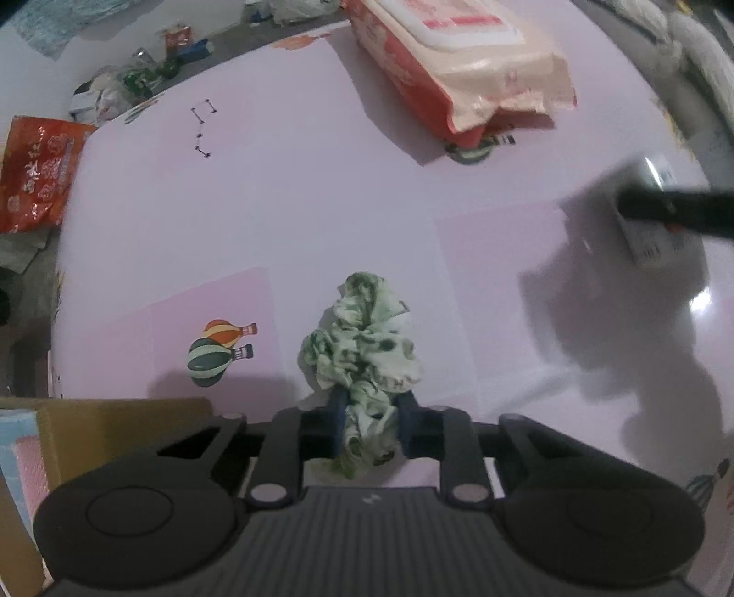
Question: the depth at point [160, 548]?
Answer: 3.9 cm.

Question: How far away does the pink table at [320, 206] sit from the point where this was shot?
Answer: 19.6 cm.

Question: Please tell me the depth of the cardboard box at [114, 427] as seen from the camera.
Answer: 9.6 cm.

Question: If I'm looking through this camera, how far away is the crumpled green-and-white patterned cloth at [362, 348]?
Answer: 13.3 cm.

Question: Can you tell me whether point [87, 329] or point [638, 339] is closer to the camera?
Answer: Point [638, 339].

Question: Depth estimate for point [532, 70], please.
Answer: 15.9 cm.

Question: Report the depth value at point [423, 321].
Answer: 17.5 cm.

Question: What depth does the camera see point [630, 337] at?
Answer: 15.6 cm.

